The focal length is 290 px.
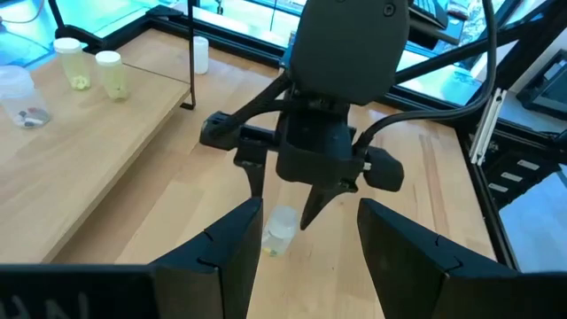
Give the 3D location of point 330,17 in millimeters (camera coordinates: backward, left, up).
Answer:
(-150, -23, 76)

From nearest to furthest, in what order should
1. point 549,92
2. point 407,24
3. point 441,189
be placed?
1. point 407,24
2. point 441,189
3. point 549,92

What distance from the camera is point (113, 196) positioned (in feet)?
1.12

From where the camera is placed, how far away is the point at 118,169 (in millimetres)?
318

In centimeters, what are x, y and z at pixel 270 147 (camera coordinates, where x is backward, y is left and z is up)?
(-26.0, 1.4, 1.3)

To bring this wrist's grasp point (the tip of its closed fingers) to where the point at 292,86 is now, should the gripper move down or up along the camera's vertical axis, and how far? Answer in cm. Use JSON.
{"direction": "up", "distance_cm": 7.8}

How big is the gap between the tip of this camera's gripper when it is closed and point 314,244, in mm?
266

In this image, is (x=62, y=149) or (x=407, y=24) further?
(x=62, y=149)

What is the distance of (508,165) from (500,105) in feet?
0.65

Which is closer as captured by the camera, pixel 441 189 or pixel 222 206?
pixel 222 206

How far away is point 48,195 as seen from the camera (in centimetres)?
28.0

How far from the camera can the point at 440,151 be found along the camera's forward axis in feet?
1.85

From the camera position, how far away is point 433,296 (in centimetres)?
6.2

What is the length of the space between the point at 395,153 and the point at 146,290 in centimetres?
53.8

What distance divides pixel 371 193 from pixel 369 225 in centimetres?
36.4

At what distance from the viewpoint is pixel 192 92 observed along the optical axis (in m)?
0.46

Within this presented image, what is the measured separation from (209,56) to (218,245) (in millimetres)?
614

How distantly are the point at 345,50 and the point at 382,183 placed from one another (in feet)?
0.48

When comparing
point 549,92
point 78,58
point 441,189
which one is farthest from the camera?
point 549,92

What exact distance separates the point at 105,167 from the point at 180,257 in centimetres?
31.1

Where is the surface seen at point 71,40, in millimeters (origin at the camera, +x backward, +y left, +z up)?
(-351, 266, 151)

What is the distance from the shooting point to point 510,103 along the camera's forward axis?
9.682 ft

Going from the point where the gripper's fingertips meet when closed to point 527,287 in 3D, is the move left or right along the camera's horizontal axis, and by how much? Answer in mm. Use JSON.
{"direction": "right", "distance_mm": 24}

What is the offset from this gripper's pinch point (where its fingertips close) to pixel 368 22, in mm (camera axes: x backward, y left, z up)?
(-40, -33, 92)

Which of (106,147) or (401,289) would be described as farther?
(106,147)

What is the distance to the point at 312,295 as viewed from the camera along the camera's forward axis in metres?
0.32

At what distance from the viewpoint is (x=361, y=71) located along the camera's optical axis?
157 millimetres
